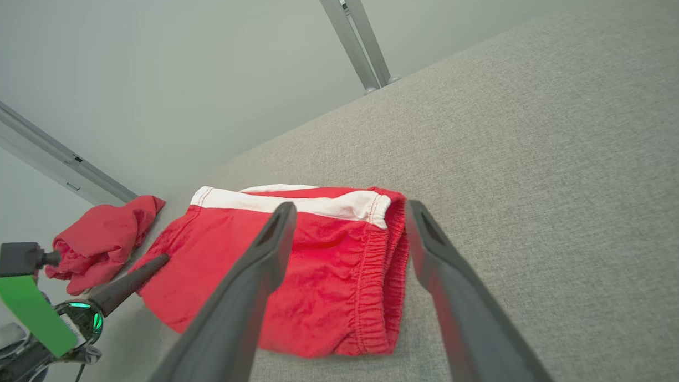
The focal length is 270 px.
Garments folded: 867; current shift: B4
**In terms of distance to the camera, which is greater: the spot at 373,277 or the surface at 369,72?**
the surface at 369,72

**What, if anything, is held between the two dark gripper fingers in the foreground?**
Nothing is clearly held between the two foreground fingers, although a piece of fabric lies just beyond them.

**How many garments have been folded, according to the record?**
867 garments

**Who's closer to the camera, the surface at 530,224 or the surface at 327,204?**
the surface at 530,224

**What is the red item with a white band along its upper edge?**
It is a folded piece of red fabric, apparently a garment, with gathered elastic at one end.

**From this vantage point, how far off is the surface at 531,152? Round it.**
roughly 22 cm

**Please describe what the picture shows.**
A robot's wrist camera looks past two dark gripper fingers at a folded red garment with a white band on a grey surface, with more red fabric and part of another robotic arm with a green piece at the left.

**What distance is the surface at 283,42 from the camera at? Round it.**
roughly 64 cm

